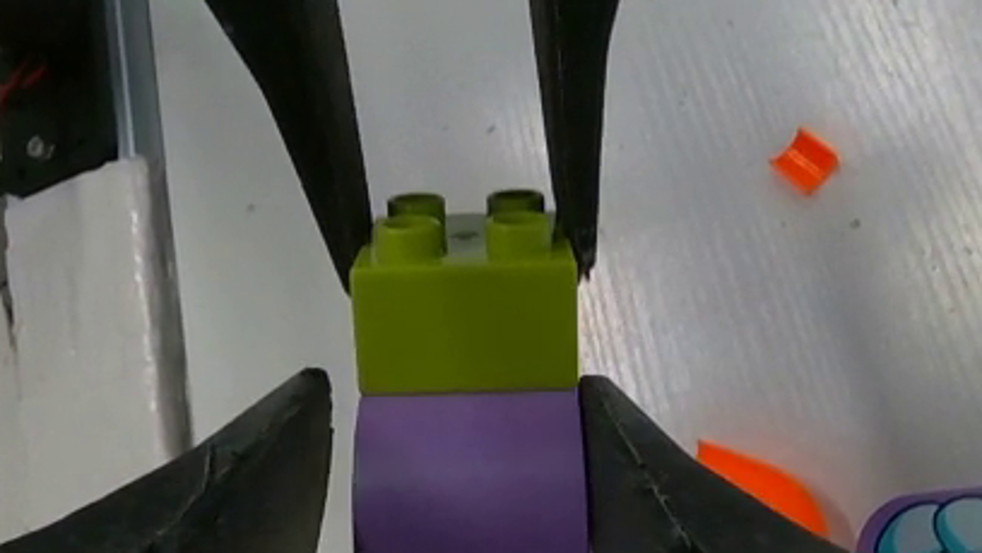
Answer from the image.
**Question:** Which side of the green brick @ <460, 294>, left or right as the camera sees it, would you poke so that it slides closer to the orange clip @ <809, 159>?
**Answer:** left

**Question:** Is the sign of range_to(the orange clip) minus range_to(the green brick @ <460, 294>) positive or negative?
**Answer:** positive

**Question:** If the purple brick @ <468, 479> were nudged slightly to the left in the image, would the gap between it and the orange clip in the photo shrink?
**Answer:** no

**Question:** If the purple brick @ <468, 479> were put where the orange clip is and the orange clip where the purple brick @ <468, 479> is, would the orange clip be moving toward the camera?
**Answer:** yes

